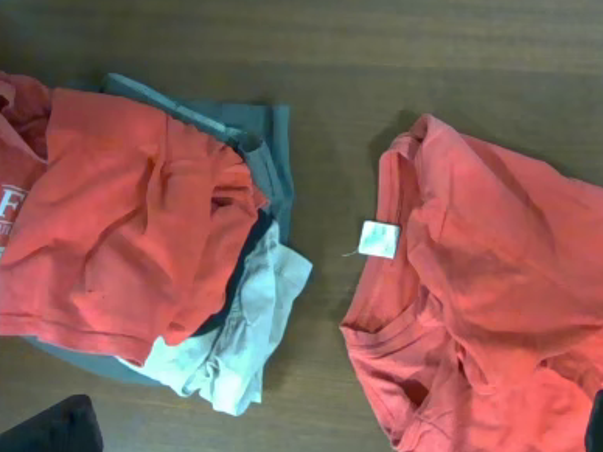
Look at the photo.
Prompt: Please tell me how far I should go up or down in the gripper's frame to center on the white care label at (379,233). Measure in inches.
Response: It's 5.5 in down.

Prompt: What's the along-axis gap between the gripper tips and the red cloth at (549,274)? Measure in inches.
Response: 12.6 in from the fingertips.

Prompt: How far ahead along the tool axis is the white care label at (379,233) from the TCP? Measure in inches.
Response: Something like 14.9 in.

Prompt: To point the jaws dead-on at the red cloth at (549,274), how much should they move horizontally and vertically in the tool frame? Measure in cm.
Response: Move the gripper 17.9 cm right and 15.1 cm down.

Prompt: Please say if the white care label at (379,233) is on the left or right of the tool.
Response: Looks like right.

